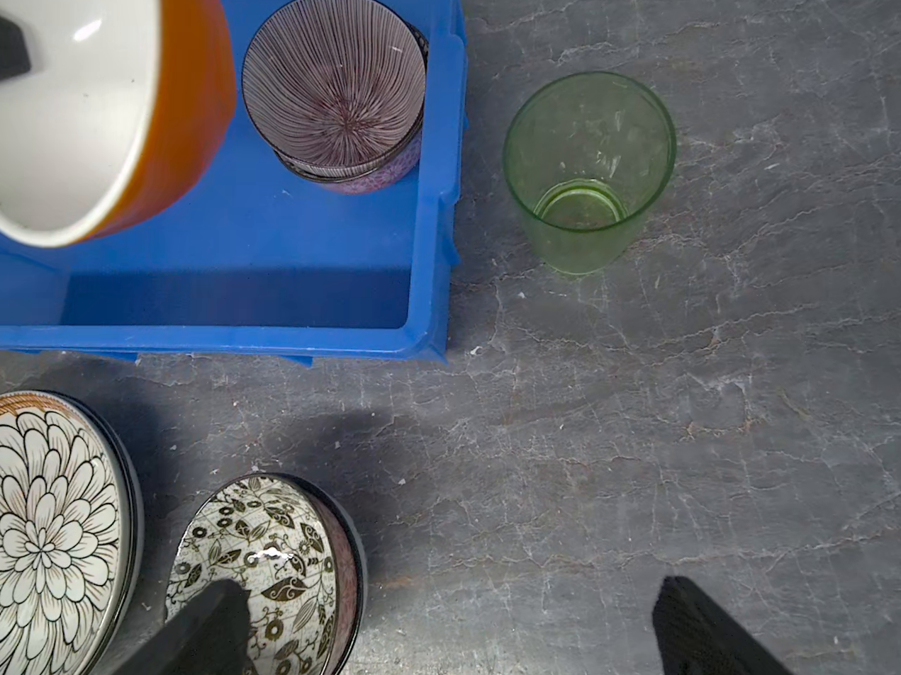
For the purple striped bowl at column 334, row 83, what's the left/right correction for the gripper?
From here, 7.8 centimeters left.
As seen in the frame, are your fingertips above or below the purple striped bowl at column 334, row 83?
In the frame, the fingertips are below the purple striped bowl at column 334, row 83.
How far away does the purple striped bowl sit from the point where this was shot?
Depth: 33.4 centimeters.
